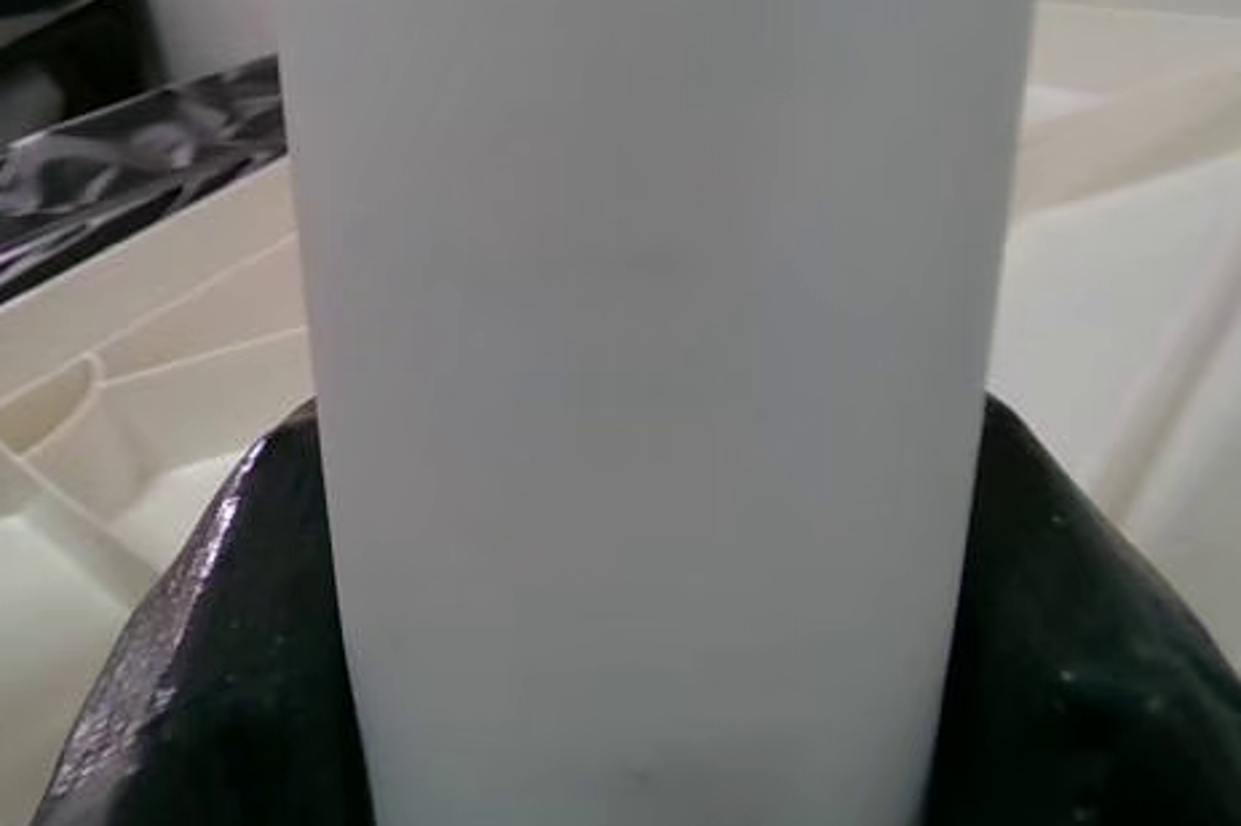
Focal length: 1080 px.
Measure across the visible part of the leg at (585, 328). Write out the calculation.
Real size: about 3.7 cm
Endpoints: (311, 328), (990, 328)
Size in pixels = 990 - 311 = 679 px
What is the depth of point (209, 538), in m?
0.07
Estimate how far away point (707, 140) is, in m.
0.05
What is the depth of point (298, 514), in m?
0.07
